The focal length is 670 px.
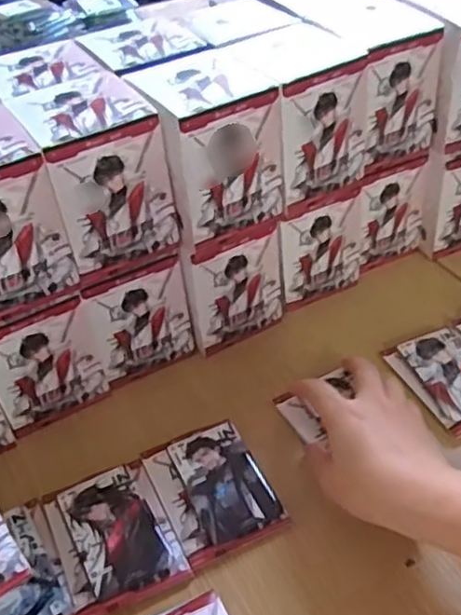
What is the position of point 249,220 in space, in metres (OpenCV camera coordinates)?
(0.015, -0.067, 0.517)

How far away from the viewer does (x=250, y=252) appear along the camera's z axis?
1.773ft

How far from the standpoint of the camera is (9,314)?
467 mm

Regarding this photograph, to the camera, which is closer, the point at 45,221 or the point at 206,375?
the point at 45,221

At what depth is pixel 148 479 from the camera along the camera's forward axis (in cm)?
48.0

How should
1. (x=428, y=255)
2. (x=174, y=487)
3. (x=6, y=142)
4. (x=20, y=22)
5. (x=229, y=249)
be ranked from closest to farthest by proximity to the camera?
(x=6, y=142), (x=174, y=487), (x=229, y=249), (x=428, y=255), (x=20, y=22)

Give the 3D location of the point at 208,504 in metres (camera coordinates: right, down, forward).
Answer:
(-0.015, 0.133, 0.448)

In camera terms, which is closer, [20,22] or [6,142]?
[6,142]

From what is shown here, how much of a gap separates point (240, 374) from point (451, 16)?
342 millimetres

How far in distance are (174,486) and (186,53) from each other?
324 mm

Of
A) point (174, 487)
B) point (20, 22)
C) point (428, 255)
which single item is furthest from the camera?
point (20, 22)

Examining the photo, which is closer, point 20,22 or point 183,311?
point 183,311

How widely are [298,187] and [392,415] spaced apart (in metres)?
0.20

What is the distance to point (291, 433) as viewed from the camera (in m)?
0.51

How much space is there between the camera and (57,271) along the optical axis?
1.537ft

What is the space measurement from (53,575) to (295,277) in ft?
1.02

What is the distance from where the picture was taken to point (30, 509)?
18.33 inches

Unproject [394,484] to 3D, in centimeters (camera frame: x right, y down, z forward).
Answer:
(9.8, 10.5, 39.0)

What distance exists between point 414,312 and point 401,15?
25.3cm

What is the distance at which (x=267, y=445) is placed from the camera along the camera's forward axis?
499mm

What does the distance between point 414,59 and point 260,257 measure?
7.87 inches

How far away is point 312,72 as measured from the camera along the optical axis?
0.47 metres

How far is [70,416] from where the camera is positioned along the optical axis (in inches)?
21.26
